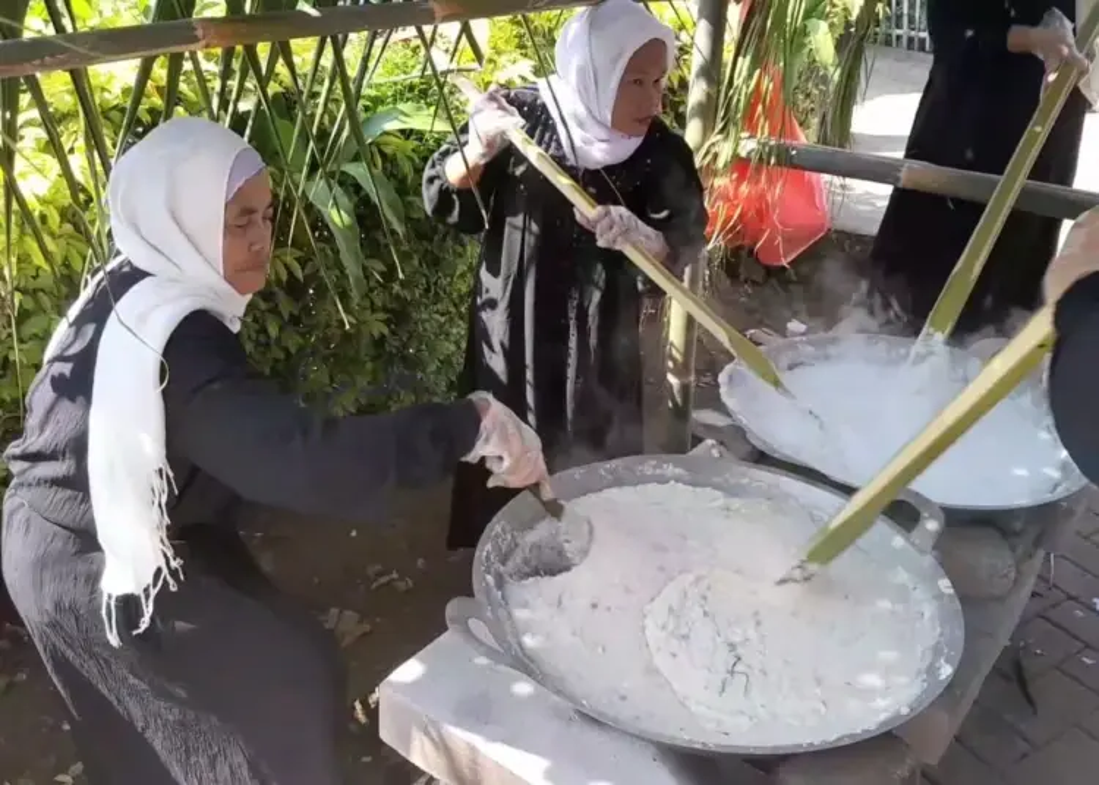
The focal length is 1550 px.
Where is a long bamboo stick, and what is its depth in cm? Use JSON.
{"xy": [642, 258], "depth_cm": 286.6}
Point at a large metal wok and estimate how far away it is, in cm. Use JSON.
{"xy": [737, 486], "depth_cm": 274.2}
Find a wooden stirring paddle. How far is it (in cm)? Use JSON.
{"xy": [929, 444], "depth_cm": 228.7}
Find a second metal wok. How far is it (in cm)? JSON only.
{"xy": [885, 349], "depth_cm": 308.7}
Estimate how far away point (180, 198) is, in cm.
255.9
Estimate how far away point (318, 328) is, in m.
4.13
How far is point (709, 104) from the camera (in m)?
3.37
